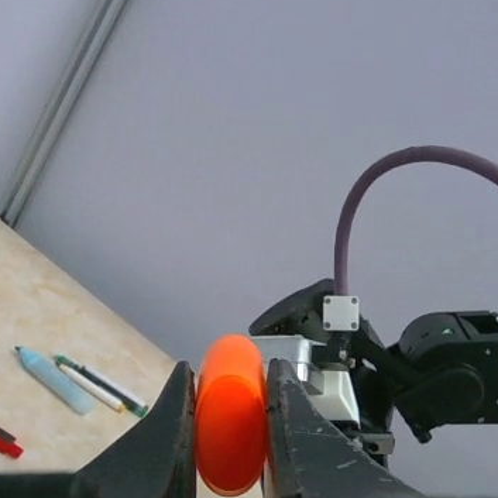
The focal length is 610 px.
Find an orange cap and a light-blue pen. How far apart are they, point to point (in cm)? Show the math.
Orange cap: pixel (229, 399), depth ≈ 11.8 cm
Light-blue pen: pixel (38, 364), depth ≈ 62.0 cm
Offset in the image plane ≈ 20.7 cm
Depth offset = 62.0 - 11.8 = 50.2 cm
Total distance = √(offset in the image plane² + depth offset²) = √(20.7² + 50.2²) = 54.3 cm
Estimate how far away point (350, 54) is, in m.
0.75
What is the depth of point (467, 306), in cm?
74.4
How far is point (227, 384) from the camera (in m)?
0.12
